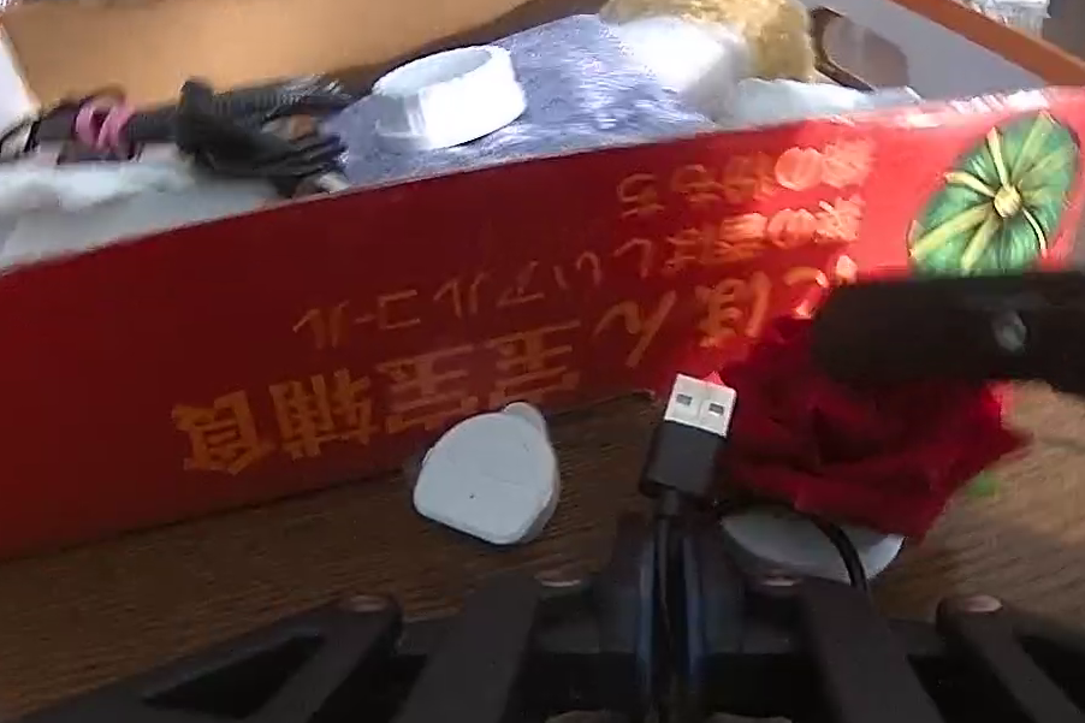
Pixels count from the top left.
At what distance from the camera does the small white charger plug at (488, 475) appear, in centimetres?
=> 17.6
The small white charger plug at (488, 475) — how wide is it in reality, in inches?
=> 1.1
